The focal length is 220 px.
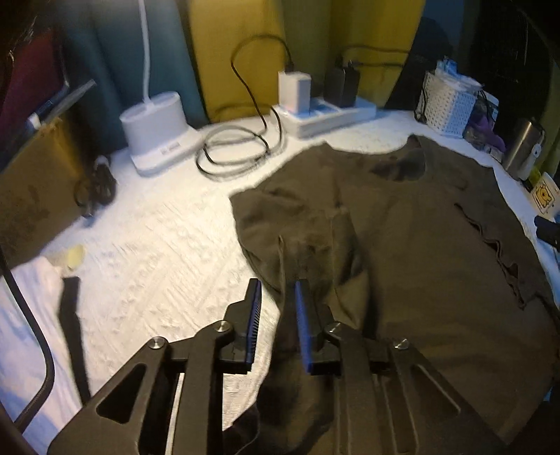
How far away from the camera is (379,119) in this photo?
0.33m

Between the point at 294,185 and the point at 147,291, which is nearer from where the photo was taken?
the point at 147,291

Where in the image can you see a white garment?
(42,297)

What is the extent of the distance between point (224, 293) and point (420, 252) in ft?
0.57

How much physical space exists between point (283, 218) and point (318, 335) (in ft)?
0.38

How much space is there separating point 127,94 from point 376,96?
0.44 meters

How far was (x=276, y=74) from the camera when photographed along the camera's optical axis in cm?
25.2

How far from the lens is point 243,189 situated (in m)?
0.22

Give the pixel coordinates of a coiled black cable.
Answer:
(238, 147)

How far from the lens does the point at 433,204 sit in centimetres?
19.9

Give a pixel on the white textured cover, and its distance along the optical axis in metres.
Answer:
(168, 245), 0.175 metres

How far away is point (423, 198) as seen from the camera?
20.3 centimetres

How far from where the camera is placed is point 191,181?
225mm

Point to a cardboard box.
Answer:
(35, 188)

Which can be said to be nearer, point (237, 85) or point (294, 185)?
point (294, 185)

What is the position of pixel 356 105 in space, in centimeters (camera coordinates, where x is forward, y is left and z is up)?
(30.6, -13.2, 21.5)

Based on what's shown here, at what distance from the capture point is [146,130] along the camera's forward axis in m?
0.22

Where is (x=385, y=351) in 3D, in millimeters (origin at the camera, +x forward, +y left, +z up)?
(64, -40, -46)

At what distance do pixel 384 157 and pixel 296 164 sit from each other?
110mm

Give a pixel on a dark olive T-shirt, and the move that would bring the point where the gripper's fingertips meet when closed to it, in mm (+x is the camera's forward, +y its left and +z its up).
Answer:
[402,245], offset (41, -112, 22)

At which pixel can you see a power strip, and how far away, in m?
(325, 112), 0.278 m

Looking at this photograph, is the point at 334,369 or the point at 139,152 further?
the point at 139,152

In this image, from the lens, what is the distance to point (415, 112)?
351 millimetres
